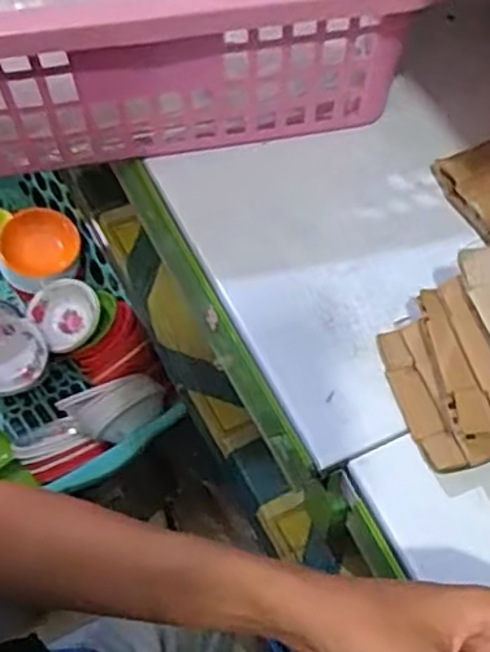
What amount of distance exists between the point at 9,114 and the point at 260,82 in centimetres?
16.3

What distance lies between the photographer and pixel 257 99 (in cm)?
54.5

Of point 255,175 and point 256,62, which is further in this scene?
point 255,175

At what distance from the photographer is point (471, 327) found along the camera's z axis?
42.4 cm

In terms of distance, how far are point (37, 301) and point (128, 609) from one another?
0.589 metres

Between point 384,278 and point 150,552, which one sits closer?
point 150,552

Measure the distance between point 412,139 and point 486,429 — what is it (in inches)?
10.90

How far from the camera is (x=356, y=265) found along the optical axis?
0.532 meters

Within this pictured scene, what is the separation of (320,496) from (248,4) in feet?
0.970

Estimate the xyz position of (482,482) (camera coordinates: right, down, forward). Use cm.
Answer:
(14.6, 9.6, 44.4)

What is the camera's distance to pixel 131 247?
0.706 meters

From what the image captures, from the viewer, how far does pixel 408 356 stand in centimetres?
46.8

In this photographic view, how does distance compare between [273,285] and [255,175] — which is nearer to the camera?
[273,285]

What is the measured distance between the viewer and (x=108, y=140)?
55.5 cm

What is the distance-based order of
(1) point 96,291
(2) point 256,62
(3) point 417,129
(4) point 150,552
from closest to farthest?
(4) point 150,552 < (2) point 256,62 < (3) point 417,129 < (1) point 96,291

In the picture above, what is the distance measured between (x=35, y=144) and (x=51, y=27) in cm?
11.3

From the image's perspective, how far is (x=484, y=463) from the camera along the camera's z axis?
44.0cm

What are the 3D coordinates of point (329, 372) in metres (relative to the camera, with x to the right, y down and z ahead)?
(0.055, 0.030, 0.484)

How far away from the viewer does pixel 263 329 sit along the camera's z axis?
50.6 centimetres

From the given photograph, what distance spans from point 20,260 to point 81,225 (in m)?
0.083

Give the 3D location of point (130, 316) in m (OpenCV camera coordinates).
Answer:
(-0.133, -0.008, 0.916)

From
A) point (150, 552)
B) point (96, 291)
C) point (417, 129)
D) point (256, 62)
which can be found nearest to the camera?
point (150, 552)

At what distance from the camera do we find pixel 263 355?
49.5 centimetres
